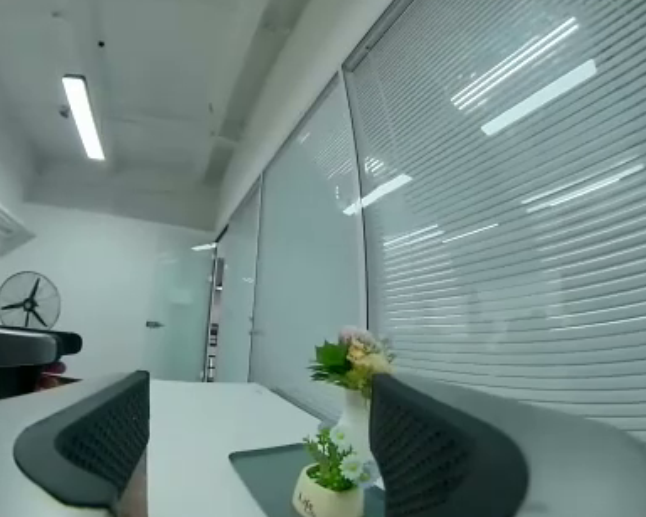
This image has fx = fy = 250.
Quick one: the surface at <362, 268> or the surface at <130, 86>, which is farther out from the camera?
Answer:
the surface at <130, 86>
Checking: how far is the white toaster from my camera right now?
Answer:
No white toaster in view, so I can't say.
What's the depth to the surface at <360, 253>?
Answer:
0.88 m
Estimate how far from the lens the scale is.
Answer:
I'd need a view that shows the scale, and this one doesn't.
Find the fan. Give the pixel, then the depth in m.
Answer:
<31, 303>, 1.51 m
